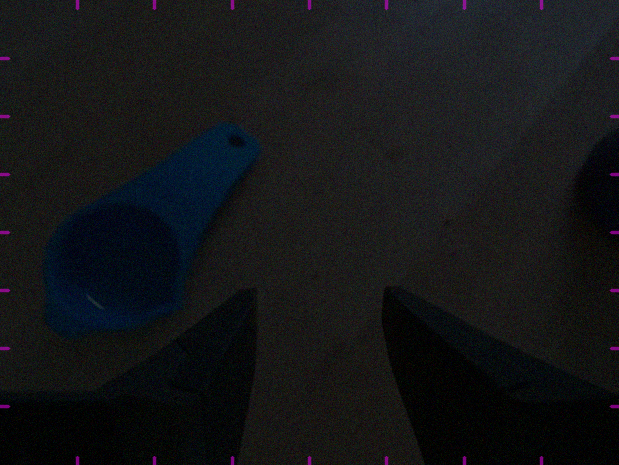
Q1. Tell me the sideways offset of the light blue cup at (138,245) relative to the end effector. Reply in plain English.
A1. To line the gripper up with the light blue cup at (138,245), it needs to move 9 centimeters left.

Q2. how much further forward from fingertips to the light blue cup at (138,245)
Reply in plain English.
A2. Moving straight along its axis, the tool tip reaches the level of the light blue cup at (138,245) after 11 centimeters.

